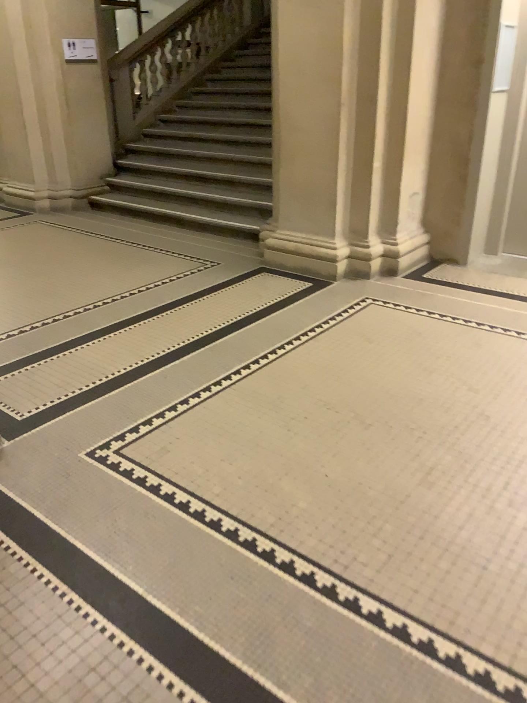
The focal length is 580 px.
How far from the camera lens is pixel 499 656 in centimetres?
159

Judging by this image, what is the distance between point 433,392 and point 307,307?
128cm

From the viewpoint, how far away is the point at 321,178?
4.37 metres

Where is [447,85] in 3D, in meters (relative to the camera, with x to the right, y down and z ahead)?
(1.37, -1.91, 4.32)

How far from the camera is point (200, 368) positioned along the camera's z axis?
3180mm

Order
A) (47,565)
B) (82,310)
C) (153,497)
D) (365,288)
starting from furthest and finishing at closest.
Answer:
(365,288) > (82,310) > (153,497) > (47,565)

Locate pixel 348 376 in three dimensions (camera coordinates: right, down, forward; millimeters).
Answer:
(452, 170, 3066)

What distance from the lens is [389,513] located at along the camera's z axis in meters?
2.11

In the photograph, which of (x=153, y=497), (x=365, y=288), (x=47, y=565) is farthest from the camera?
(x=365, y=288)

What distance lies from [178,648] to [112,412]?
4.46 feet

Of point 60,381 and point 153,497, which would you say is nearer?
point 153,497

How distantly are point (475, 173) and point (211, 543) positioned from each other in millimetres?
3730

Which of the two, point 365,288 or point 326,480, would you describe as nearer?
point 326,480

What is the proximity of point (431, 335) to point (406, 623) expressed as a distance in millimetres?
2144

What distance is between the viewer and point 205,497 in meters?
2.22

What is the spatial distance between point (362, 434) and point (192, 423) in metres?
0.77

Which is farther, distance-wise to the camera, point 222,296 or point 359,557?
point 222,296

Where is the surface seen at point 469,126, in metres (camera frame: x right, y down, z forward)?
(1.57, -1.64, 4.42)

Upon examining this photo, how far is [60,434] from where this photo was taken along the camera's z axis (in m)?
2.61

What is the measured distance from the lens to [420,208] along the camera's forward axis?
15.0 feet

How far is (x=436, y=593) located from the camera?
178cm

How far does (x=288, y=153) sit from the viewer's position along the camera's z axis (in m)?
4.50

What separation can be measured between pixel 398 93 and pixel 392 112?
0.13m
